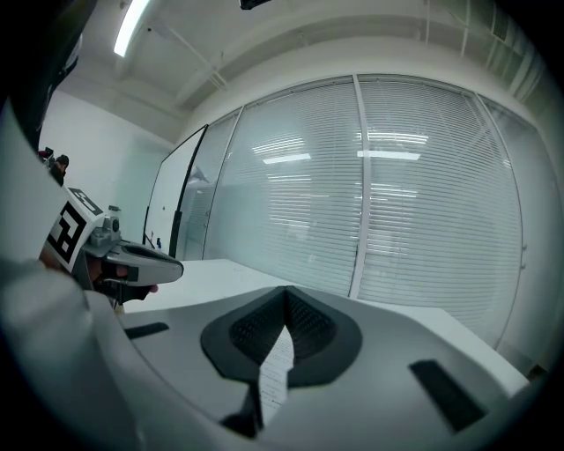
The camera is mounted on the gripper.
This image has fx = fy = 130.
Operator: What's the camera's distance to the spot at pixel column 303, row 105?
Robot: The depth is 72.0 cm.
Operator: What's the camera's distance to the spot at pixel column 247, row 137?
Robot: The depth is 93.1 cm.
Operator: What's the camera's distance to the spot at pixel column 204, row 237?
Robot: The depth is 94.9 cm.
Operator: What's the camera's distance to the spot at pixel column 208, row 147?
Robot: The depth is 121.4 cm.
